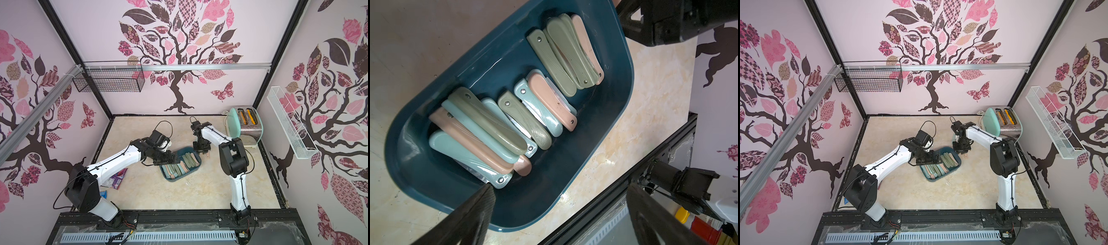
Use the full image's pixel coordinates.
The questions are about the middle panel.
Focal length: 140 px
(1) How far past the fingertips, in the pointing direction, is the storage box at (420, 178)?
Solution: 17mm
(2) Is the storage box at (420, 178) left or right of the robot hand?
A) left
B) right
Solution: A
